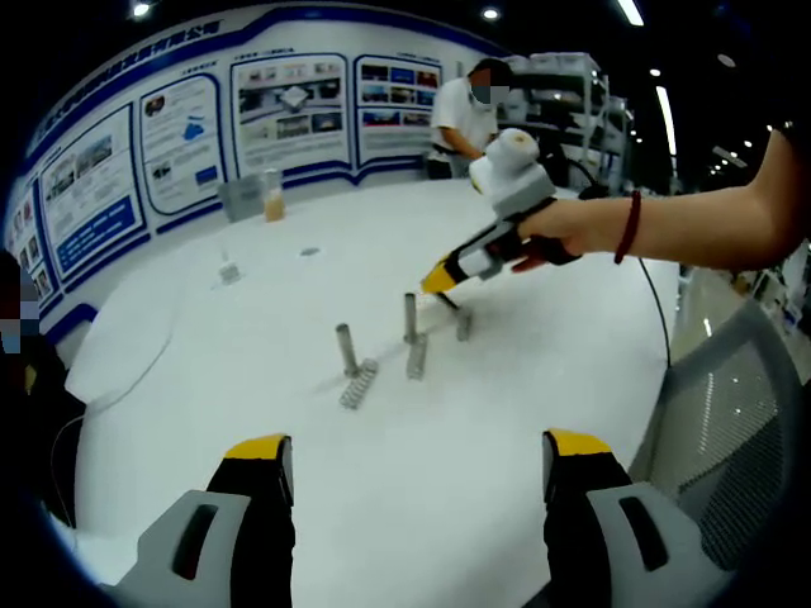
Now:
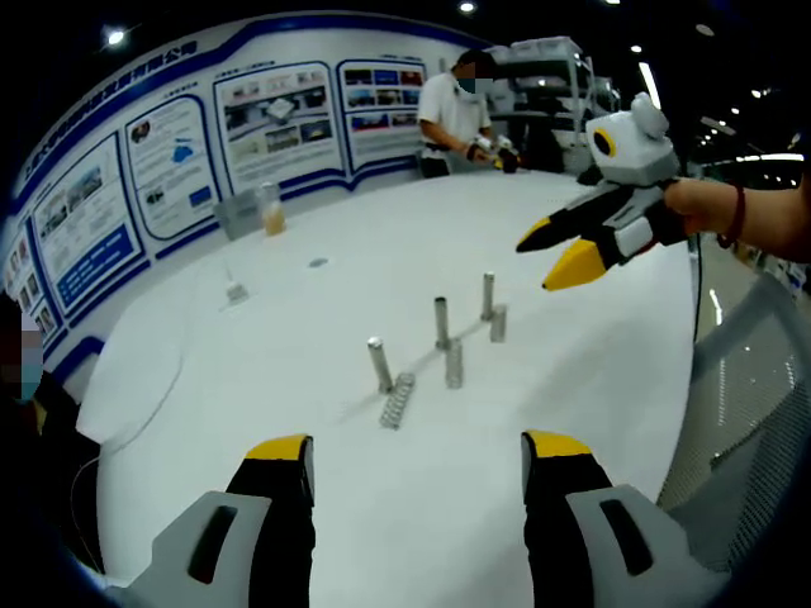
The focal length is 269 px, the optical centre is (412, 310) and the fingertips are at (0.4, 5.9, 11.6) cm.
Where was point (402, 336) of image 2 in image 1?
[372, 323]
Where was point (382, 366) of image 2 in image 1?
[348, 351]
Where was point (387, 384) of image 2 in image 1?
[352, 368]
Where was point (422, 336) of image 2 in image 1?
[392, 327]
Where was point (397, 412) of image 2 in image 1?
[358, 395]
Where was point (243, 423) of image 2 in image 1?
[220, 396]
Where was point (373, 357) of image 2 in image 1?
[340, 341]
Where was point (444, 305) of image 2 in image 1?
[413, 301]
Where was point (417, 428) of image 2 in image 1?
[376, 413]
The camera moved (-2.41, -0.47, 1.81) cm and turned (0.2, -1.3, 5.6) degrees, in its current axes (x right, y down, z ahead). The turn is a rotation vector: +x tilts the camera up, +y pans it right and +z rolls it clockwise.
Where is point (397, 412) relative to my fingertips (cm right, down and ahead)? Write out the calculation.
Same point in image 1: (358, 395)
Lens distortion: too large to triangulate
Depth by eye ≈ 21.6 cm
Right of the camera ≈ -1.2 cm
Down from the camera ≈ 8.6 cm
From the fingertips = (right, down, depth) - fingertips = (-1.2, 8.6, 21.6) - (0.4, 5.9, 11.6) = (-1.6, 2.7, 10.0) cm
Between the fingers? no
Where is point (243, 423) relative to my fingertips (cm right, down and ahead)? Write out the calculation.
Same point in image 1: (220, 396)
Lens distortion: too large to triangulate
Depth by eye ≈ 21.3 cm
Right of the camera ≈ -16.8 cm
Down from the camera ≈ 11.3 cm
From the fingertips = (right, down, depth) - fingertips = (-16.8, 11.3, 21.3) - (0.4, 5.9, 11.6) = (-17.2, 5.4, 9.7) cm
Between the fingers? no
